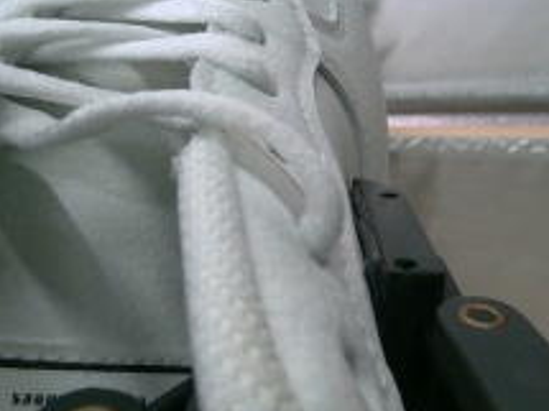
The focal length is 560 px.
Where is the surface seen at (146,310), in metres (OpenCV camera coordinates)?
(-0.021, 0.018, 0.095)

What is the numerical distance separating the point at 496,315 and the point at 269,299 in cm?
3.2

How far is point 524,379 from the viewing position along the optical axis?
60 millimetres

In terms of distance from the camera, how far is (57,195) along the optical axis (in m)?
0.099

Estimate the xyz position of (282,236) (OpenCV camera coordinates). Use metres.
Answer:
(0.001, 0.004, 0.071)

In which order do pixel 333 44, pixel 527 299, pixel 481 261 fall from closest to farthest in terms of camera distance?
1. pixel 333 44
2. pixel 527 299
3. pixel 481 261

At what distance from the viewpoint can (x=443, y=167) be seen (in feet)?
1.668

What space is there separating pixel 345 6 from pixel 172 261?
0.269 feet

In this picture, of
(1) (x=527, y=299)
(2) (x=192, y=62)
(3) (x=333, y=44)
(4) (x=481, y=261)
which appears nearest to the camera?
(2) (x=192, y=62)

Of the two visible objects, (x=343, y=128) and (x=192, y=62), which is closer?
(x=192, y=62)

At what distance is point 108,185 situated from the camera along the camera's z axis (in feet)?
0.320

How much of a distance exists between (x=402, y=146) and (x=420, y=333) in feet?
1.650

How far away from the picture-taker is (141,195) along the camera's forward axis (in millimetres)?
97

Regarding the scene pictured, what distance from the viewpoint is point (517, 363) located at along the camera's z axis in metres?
0.062

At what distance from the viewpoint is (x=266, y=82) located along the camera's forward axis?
0.298ft

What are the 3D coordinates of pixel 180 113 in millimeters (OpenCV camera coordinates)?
(-14, -14, 82)

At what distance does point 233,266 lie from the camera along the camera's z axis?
0.064 meters

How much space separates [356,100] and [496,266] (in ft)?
0.989

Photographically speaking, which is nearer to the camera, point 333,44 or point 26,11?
point 26,11

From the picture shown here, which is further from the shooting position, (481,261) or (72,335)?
(481,261)

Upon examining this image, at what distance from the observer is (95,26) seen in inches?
3.80
